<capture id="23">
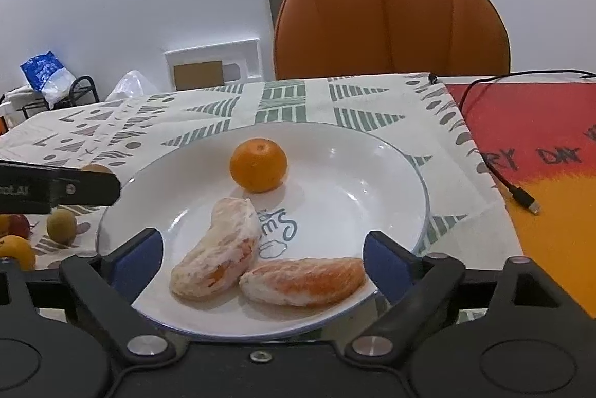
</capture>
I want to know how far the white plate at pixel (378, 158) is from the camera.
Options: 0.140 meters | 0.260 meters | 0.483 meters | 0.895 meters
0.260 meters
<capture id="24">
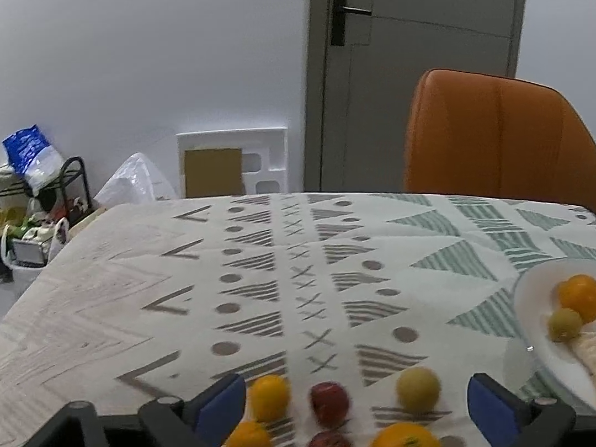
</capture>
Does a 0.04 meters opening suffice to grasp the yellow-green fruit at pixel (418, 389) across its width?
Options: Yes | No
Yes
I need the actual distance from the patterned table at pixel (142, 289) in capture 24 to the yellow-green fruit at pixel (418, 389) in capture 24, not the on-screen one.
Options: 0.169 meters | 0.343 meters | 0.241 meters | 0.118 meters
0.241 meters
